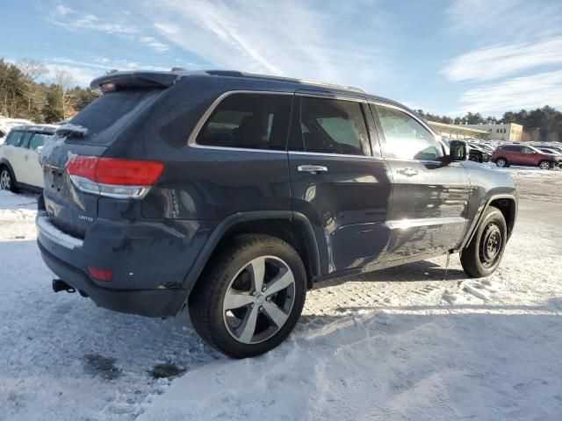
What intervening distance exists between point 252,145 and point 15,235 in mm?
4636

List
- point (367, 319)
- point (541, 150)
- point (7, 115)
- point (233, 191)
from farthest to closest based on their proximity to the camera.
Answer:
point (7, 115) → point (541, 150) → point (367, 319) → point (233, 191)

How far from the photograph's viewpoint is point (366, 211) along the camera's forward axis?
3.39 metres

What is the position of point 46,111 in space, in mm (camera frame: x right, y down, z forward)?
(-34443, -14540, 63438)

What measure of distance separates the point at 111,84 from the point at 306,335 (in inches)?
91.2

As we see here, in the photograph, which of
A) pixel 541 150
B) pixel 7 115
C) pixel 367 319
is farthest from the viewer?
pixel 7 115

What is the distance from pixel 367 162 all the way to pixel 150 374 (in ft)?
7.19

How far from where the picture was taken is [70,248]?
262 cm

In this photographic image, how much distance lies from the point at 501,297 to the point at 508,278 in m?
0.80

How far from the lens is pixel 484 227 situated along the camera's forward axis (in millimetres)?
4738

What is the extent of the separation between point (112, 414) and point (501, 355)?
2.56m

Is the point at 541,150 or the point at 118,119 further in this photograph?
the point at 541,150

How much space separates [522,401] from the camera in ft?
8.23

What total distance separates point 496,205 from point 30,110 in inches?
2585

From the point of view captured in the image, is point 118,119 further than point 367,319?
No

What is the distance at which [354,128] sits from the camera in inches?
138

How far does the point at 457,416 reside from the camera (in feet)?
7.72

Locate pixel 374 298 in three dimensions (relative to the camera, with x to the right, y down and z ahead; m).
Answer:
(0.89, 0.84, 4.08)

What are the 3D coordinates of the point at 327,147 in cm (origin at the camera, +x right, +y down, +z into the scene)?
(35, -47, 323)

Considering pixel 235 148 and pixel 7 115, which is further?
pixel 7 115

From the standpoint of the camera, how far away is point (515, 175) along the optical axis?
23547 mm

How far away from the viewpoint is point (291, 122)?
3.09 meters

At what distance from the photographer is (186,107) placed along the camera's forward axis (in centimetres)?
265
